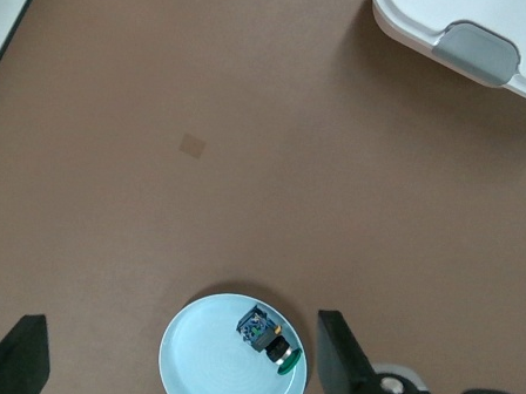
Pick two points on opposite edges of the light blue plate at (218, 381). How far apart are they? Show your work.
True size ≈ 18.4 cm
Edge pixels: (159, 359), (305, 359)
Size in the image = 305 - 159 = 146 px
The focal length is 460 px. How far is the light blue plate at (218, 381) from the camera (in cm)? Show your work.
Depth = focal length · true size / size in the image = 460 · 18.4 / 146 = 58.0 cm
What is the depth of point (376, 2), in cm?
39.6
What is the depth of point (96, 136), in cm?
58.9
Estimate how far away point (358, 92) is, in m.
0.537
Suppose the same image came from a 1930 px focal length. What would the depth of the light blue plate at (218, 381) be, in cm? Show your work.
Depth = focal length · true size / size in the image = 1930 · 18.4 / 146 = 243.2 cm
